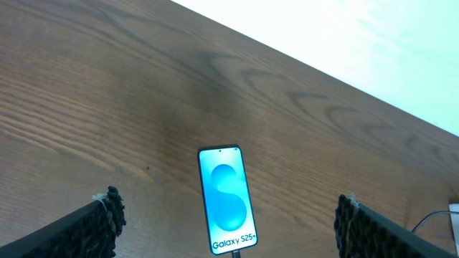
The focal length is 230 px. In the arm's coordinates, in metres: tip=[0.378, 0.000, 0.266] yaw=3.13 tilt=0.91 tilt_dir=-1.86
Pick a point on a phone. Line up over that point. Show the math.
Phone: at (232, 229)
Going straight down, the gripper lands at: (164, 223)
Error right in the image: about 0.099 m
Error up in the image: about -0.008 m
Image right, in the arm's axes = (cos(yaw), sin(yaw)) = (cos(3.13), sin(3.13)) = (-1.000, 0.012)
Image up, in the arm's axes = (-sin(yaw), cos(yaw)) = (-0.012, -1.000)
Move = error right * image right + error up * image up = 0.099 * (-1.000, 0.012) + (-0.008) * (-0.012, -1.000) = (-0.099, 0.009) m
New position = tip + move = (0.378, 0.000) + (-0.099, 0.009) = (0.279, 0.009) m
Length of the move = sqrt((-0.099)^2 + 0.009^2) = 0.099 m
Already lined up (within 0.02 m)? 0.099 >= 0.02, so no
